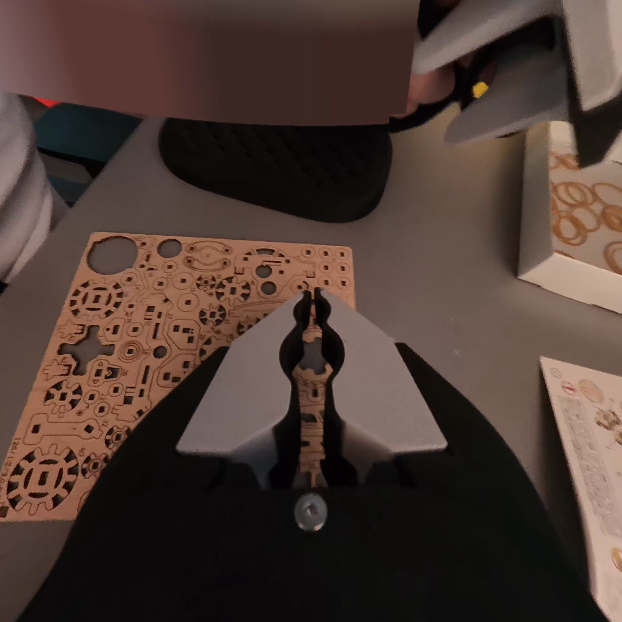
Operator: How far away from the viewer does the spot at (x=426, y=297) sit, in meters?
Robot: Depth: 0.202 metres.
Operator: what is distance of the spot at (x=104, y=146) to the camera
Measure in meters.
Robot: 0.380 metres from the camera.
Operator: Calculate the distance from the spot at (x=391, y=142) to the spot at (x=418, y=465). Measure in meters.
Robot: Roughly 0.266 metres.
